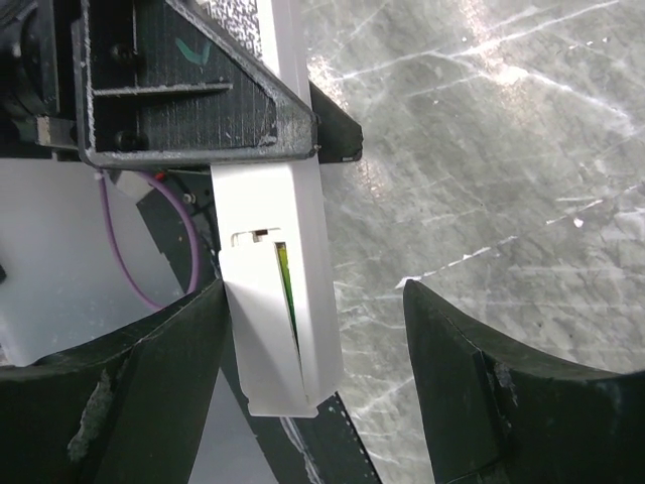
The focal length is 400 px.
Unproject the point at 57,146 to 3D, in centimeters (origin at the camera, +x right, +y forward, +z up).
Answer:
(-9.5, 13.7, 3.3)

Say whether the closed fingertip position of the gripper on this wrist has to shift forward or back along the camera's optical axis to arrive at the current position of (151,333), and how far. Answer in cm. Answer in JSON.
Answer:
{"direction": "back", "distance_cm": 5.8}

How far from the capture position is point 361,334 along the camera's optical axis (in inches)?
14.80

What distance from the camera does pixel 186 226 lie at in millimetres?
398

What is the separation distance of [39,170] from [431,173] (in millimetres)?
492

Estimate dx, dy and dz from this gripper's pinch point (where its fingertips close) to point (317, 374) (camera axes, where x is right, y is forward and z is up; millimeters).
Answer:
(1, -14, -27)

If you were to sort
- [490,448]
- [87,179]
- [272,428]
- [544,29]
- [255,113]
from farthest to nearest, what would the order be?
[87,179] → [272,428] → [544,29] → [255,113] → [490,448]

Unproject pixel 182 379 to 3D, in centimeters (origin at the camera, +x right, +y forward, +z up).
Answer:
(-3.8, 10.1, -3.6)

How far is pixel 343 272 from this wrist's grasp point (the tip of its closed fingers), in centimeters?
22.5

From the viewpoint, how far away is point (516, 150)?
30.4 cm

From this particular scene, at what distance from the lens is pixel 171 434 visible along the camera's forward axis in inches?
3.72

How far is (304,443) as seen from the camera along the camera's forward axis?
41.8 centimetres

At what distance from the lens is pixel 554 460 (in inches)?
2.12

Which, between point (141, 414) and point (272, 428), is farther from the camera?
point (272, 428)

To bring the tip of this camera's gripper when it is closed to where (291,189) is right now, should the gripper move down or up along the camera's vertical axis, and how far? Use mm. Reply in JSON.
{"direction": "up", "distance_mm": 35}

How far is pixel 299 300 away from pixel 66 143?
0.099 m

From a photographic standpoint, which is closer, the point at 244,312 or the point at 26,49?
the point at 244,312

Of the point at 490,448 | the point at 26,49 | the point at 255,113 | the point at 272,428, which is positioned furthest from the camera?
the point at 272,428

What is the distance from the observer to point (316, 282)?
13.8 centimetres

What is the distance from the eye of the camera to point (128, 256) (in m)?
0.469

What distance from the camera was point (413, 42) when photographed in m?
0.320

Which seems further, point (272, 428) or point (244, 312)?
point (272, 428)

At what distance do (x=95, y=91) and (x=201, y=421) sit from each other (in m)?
0.114

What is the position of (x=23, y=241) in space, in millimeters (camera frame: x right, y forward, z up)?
(-420, 539, -2)

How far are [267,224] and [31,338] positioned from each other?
0.613m

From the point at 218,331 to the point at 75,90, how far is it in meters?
0.103

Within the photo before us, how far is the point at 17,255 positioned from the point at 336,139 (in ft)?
1.984
